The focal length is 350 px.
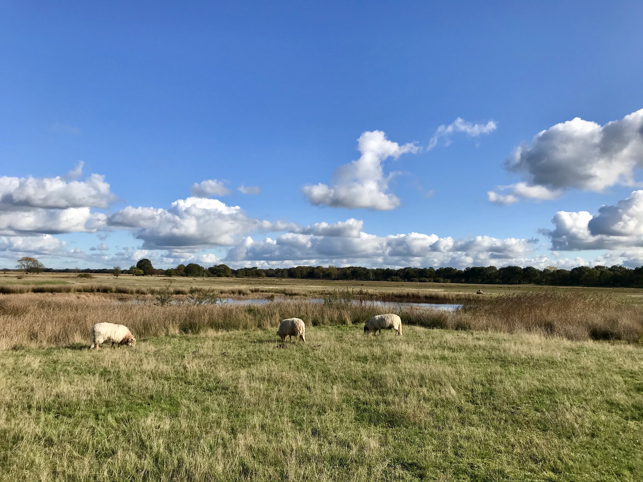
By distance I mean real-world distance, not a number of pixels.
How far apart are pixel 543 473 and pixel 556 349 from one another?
1009cm

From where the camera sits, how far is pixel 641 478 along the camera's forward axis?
4.80 meters

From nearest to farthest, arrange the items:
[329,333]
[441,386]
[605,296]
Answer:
[441,386] → [329,333] → [605,296]

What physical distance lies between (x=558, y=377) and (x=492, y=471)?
590 cm

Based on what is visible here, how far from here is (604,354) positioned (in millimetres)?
12547

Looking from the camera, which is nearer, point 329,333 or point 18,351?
point 18,351

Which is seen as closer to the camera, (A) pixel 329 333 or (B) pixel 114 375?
(B) pixel 114 375

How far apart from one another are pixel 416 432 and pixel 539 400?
3495mm

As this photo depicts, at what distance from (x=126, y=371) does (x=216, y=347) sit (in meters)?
4.06

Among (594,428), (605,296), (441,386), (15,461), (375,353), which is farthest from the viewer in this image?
(605,296)

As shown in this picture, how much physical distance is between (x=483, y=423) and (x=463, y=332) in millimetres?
12938

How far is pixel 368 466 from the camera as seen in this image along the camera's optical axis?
4941mm

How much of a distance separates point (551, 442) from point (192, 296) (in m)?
26.6

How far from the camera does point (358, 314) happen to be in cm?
2322

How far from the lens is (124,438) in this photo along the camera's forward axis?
228 inches

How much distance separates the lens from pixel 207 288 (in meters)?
56.6

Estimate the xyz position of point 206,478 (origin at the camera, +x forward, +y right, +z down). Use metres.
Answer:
(4.62, -1.50, 3.11)

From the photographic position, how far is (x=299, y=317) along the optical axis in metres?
21.8

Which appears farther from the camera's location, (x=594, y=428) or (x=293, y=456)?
(x=594, y=428)

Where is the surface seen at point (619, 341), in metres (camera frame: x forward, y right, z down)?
(16.39, 13.80, 4.66)

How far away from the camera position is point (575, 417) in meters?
6.62

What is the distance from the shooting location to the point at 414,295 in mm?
53656

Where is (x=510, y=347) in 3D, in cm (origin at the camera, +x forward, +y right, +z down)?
(1301, 696, 392)
